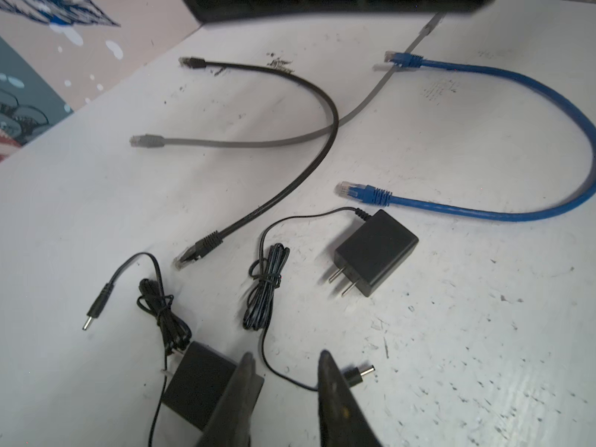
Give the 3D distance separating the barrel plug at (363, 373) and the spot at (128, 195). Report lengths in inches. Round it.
11 inches
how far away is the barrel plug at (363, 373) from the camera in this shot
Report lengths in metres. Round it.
0.16 metres
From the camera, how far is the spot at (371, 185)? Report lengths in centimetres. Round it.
24 centimetres
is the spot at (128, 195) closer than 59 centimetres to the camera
yes
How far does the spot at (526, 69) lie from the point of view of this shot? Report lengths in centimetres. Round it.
29 centimetres
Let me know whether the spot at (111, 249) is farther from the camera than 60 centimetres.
no
